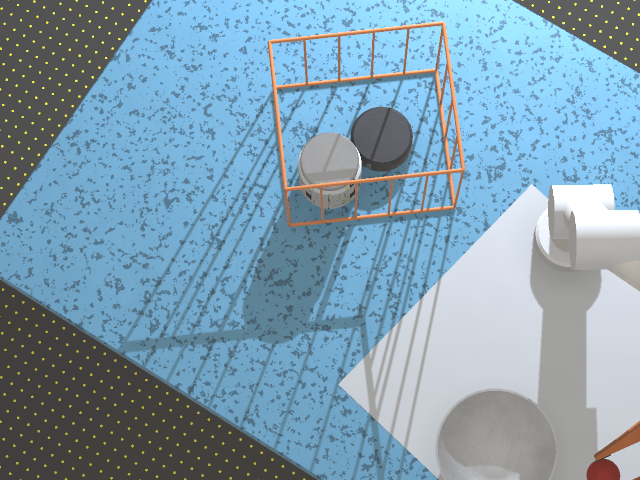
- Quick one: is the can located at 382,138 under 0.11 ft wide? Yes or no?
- no
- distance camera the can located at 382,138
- 7.9 ft
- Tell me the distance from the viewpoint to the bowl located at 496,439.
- 7.6 ft
